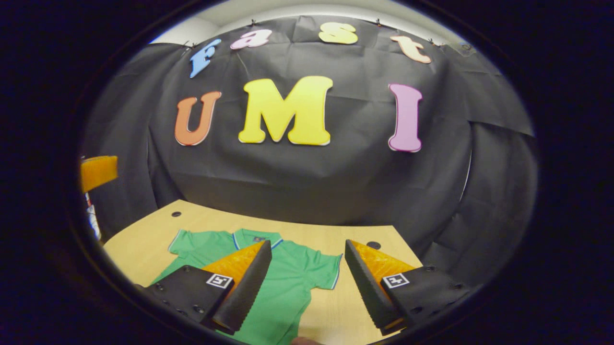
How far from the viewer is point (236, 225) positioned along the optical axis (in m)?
0.531

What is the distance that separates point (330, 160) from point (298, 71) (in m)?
0.426

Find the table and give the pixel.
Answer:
(144,239)

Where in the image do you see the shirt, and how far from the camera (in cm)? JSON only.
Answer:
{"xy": [292, 282], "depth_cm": 29.3}

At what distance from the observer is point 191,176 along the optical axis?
22.89 inches

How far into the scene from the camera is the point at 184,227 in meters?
0.427

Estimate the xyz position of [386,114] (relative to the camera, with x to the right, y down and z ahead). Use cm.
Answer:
(28.6, -25.9, 46.7)

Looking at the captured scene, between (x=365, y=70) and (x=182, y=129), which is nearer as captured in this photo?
(x=365, y=70)

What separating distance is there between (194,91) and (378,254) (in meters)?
0.922

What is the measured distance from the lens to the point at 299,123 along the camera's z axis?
1.678ft

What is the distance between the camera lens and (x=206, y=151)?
0.558m

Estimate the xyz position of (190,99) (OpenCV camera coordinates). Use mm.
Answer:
(-591, -441, 500)

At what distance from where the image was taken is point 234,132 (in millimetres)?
539

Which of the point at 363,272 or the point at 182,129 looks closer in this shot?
the point at 363,272

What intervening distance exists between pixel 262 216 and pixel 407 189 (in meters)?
0.621

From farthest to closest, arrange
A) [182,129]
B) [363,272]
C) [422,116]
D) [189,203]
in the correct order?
[189,203], [182,129], [422,116], [363,272]

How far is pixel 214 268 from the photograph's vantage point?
2.90 inches

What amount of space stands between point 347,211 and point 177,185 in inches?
34.00

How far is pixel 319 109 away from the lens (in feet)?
1.622
